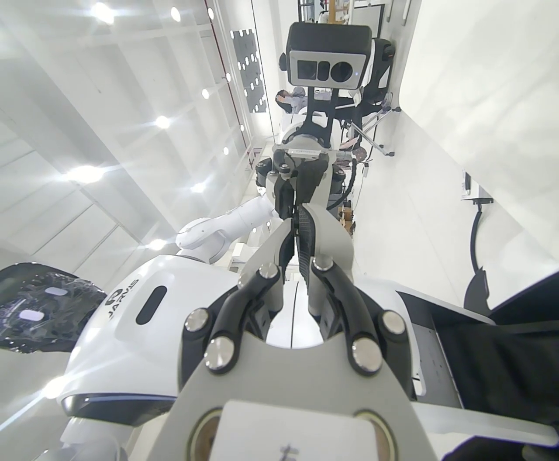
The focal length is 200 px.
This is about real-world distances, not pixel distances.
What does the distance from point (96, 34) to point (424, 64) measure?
5.87 metres

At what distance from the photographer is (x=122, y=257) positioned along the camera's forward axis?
4.24 m

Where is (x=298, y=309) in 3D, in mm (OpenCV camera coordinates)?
(3, 169, 348)

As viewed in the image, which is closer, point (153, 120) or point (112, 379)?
point (112, 379)

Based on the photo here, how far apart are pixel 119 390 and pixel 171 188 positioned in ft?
17.95

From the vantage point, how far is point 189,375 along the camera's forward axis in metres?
0.06

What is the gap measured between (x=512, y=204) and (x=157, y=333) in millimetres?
532

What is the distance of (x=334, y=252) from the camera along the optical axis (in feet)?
0.32

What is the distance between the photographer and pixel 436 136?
1.158ft

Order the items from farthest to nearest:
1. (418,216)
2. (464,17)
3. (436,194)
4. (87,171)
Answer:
(87,171) > (418,216) > (436,194) > (464,17)

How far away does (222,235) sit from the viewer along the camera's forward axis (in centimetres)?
56.3

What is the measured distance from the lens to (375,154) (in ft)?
9.64

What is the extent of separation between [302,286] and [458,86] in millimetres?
430

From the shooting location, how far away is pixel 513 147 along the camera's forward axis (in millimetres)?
216

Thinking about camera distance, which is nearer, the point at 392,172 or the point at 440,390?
the point at 440,390

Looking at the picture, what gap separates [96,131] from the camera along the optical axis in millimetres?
3672

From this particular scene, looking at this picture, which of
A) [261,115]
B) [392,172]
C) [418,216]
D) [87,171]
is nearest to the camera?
[418,216]

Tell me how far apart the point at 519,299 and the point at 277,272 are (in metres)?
0.72

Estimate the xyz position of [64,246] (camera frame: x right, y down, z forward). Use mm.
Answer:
(-4178, 563, 3508)

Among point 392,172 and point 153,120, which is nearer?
point 392,172

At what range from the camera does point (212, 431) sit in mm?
46

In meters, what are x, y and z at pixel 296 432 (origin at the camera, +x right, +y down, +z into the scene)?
(0.000, 0.049, 0.044)

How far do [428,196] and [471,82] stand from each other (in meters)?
1.54
